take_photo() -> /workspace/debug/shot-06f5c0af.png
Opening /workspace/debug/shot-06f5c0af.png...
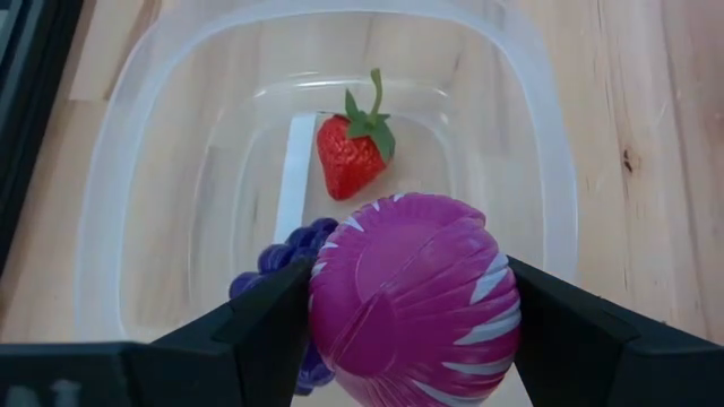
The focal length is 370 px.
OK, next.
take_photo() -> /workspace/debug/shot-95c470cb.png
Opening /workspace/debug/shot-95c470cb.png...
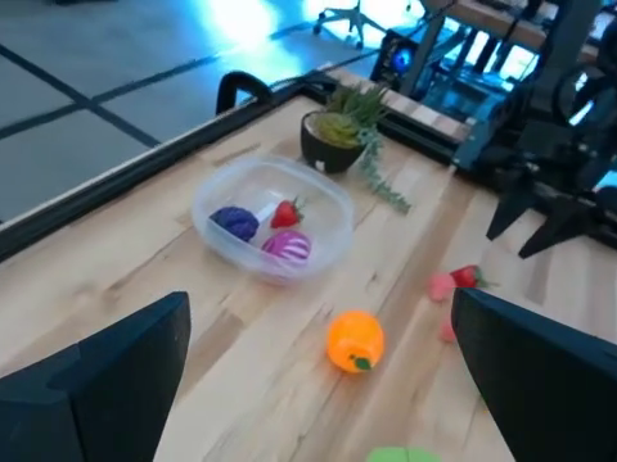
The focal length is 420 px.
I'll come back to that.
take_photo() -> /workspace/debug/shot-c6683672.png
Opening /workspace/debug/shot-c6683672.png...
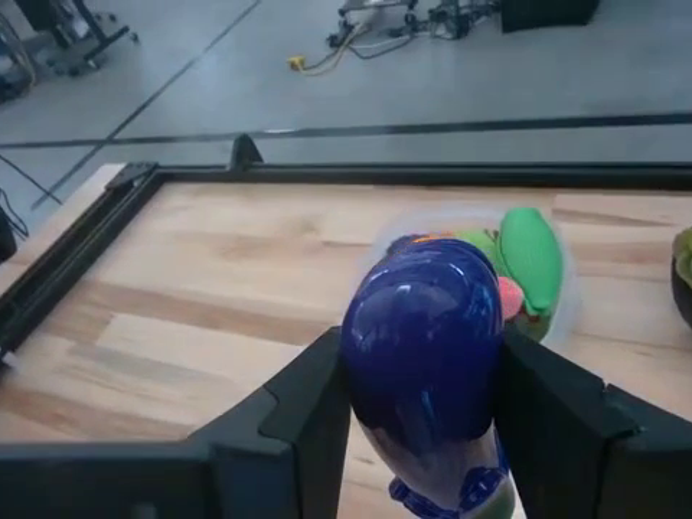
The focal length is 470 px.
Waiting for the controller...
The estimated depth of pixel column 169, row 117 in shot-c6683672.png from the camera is 3221 millimetres.
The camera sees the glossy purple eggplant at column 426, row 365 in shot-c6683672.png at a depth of 85 millimetres.
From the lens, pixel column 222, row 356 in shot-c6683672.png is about 455 millimetres away.
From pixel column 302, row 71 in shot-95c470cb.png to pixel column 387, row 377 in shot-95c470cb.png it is 2817 millimetres.
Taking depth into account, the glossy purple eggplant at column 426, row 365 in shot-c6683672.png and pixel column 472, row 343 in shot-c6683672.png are 10 millimetres apart.
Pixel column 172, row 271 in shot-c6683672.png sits 570 millimetres from the camera.
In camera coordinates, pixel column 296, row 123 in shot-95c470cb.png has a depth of 704 millimetres.
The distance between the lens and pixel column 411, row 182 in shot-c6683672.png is 541 millimetres.
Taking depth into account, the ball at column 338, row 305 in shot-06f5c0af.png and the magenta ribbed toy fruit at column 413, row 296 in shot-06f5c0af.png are 16 millimetres apart.
